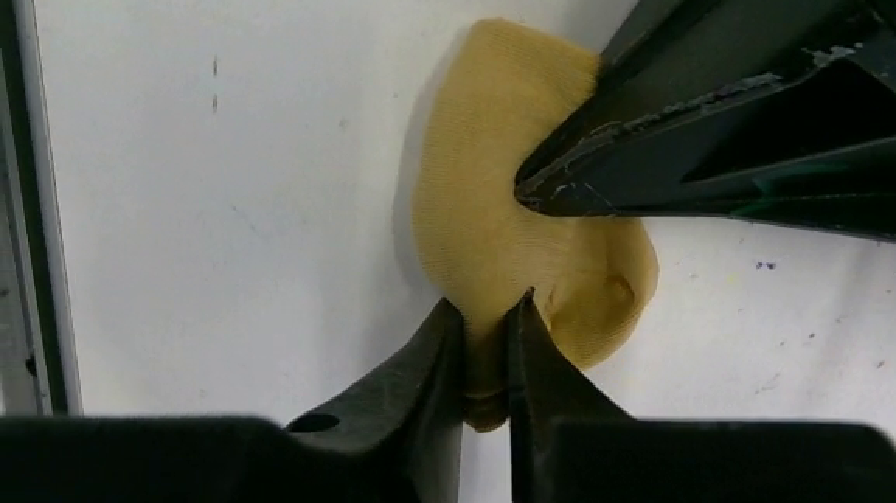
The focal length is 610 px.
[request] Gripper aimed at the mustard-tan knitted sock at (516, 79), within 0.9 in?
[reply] No.
